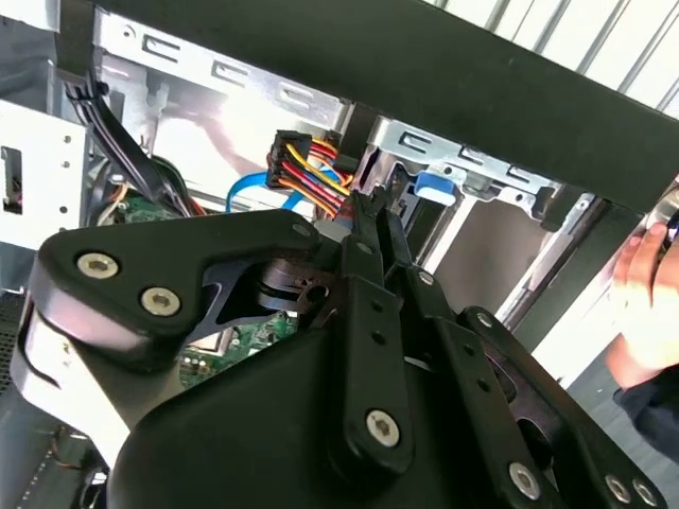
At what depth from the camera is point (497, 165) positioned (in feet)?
0.531

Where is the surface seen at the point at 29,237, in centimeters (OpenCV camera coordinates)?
(-12.7, -0.6, 17.1)

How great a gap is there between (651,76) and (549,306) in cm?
24.1

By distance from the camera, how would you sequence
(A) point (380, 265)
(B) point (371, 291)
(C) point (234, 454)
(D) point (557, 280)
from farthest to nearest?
(D) point (557, 280) → (A) point (380, 265) → (B) point (371, 291) → (C) point (234, 454)

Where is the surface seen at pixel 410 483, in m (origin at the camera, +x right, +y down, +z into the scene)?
(0.012, 0.039, 0.069)

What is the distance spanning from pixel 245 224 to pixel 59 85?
0.464 feet

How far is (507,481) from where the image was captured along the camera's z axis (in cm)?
6.6

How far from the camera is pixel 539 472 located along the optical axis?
0.238 ft

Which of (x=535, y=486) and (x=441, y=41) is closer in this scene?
(x=535, y=486)

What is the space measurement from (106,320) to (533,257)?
20.0cm

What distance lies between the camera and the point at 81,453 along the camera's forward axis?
36.7cm

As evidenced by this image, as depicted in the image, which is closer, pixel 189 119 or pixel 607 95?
pixel 607 95

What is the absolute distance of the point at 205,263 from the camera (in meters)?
0.089

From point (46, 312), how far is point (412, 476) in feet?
0.226

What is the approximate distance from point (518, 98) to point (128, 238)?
13.0cm

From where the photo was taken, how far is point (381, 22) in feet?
0.426

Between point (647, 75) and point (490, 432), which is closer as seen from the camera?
point (490, 432)

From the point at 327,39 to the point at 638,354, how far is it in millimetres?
498

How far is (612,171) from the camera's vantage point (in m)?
0.160

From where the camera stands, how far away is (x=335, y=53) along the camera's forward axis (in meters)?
0.134

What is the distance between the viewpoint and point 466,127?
0.149 metres

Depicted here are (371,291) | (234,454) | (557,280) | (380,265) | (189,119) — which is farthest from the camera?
(189,119)

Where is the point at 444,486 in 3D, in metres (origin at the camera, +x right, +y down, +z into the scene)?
(0.018, 0.040, 0.071)
